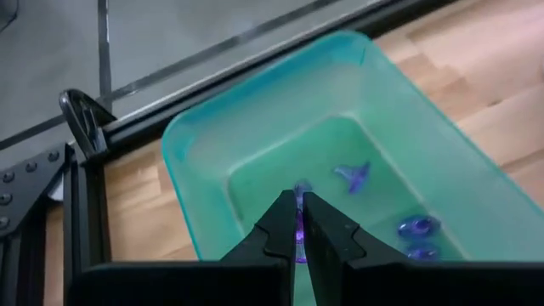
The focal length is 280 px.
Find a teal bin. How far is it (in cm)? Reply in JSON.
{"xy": [329, 110], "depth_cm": 20.5}
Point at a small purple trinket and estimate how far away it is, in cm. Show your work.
Position in the image: (354, 173)
Edge pixels: (351, 166), (355, 192)
Apparent size = sqrt((355 - 351)**2 + (192 - 166)**2) = 26 px
Physical size ~ 1.8 cm
Distance from the camera = focal length * physical size / apparent size = 280 * 1.8 / 26 = 19.4 cm
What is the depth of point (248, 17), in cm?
153.7
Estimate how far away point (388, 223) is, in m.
0.167
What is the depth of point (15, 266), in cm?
18.7
